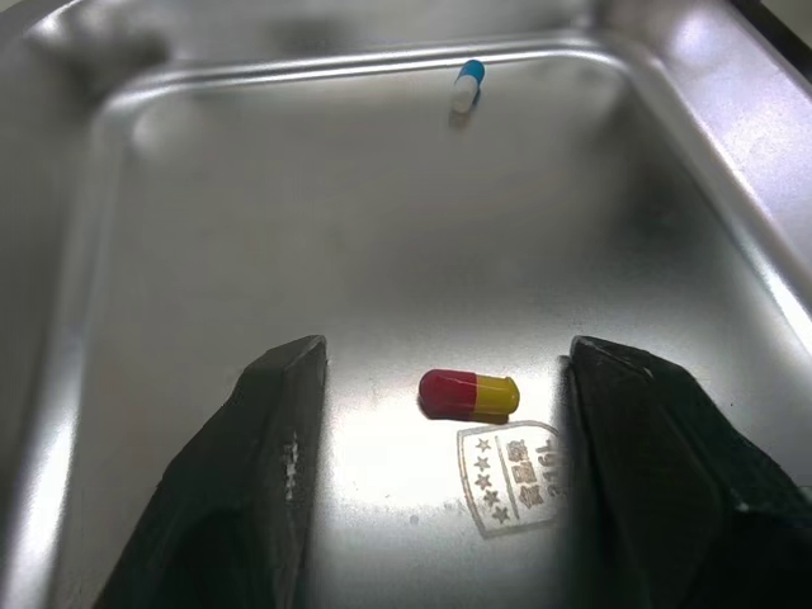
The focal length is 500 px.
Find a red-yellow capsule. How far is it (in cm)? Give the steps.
Pixel: (471, 392)
Endpoints: (419, 392), (518, 392)
Size in the image = 518 - 419 = 99 px
True size: about 1.9 cm
Depth = focal length * true size / size in the image = 500 * 1.9 / 99 = 9.6 cm
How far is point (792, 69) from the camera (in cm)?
12.4
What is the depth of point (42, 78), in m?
0.127
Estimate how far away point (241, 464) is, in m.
0.062
